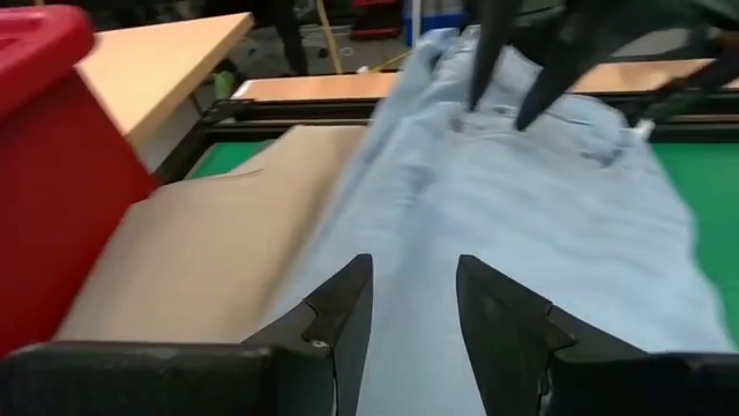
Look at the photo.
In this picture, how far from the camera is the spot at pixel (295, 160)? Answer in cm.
26.5cm
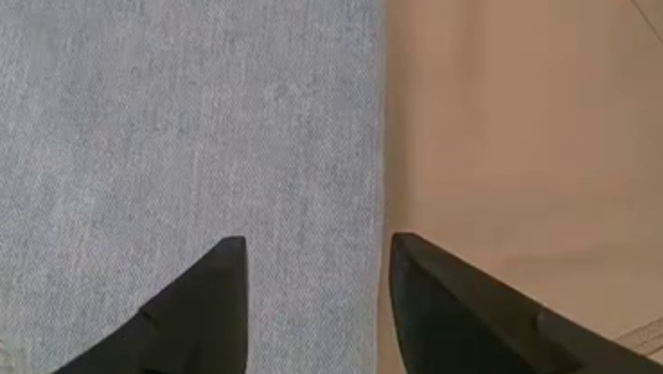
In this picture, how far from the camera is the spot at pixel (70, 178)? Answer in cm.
18.6cm
